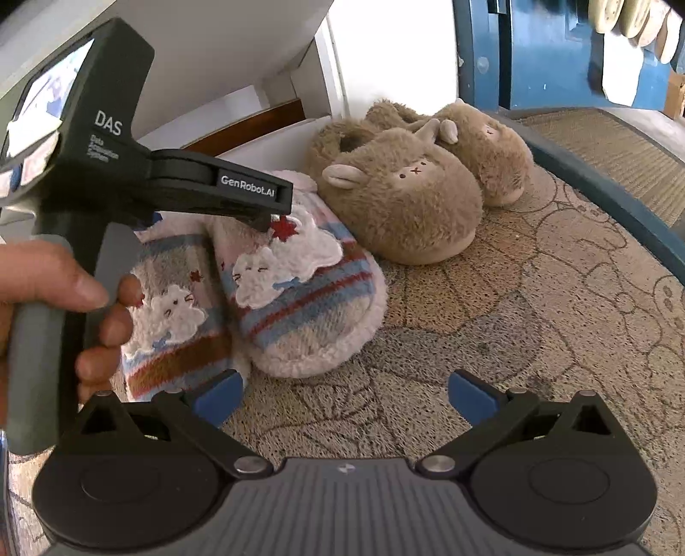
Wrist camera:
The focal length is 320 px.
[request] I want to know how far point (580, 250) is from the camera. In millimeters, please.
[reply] approximately 262 millimetres
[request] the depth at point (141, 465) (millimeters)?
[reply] approximately 48 millimetres
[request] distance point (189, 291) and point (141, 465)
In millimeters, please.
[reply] approximately 190 millimetres
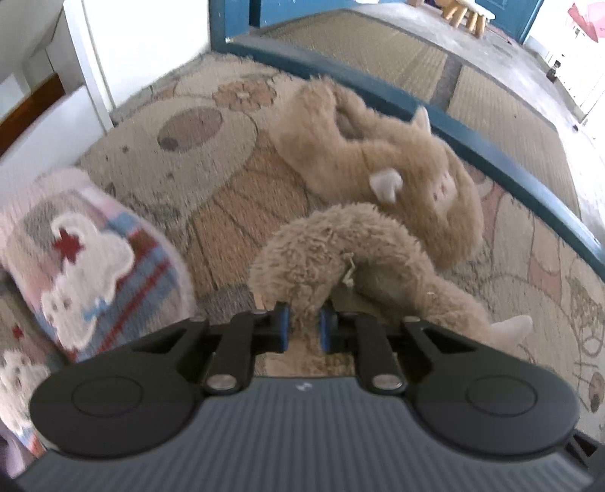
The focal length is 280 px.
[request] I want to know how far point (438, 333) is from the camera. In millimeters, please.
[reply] approximately 80 millimetres
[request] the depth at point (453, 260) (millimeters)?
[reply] approximately 190 millimetres
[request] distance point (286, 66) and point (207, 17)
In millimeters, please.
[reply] approximately 172 millimetres
